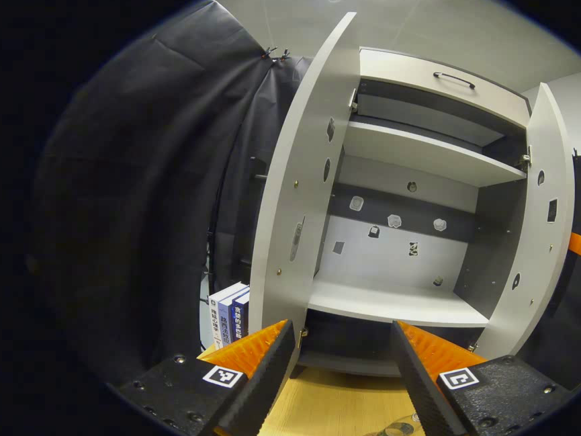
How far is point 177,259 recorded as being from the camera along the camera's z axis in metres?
0.609

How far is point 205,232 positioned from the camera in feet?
2.231

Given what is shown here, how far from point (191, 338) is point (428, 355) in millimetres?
891

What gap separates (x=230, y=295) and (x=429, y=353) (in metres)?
0.540

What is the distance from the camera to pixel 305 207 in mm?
248

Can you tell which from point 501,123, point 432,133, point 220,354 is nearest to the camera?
point 220,354

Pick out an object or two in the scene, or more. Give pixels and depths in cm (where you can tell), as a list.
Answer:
- bottle (396, 430)
- cabinet (413, 301): 43.6 cm

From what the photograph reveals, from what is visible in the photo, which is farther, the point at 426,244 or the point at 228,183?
the point at 228,183

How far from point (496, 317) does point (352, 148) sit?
0.622 metres

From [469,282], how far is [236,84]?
1.034 m

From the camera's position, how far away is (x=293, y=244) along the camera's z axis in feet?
0.747

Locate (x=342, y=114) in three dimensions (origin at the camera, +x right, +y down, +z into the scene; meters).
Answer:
(0.075, -0.197, 0.312)

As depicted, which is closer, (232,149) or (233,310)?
(233,310)

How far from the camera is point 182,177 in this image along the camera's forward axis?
1.829 feet

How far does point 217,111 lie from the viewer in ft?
1.873

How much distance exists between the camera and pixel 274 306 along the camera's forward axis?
201 mm

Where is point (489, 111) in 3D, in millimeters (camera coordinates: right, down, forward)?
(439, -313, 278)

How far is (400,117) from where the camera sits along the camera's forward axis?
21.21 inches
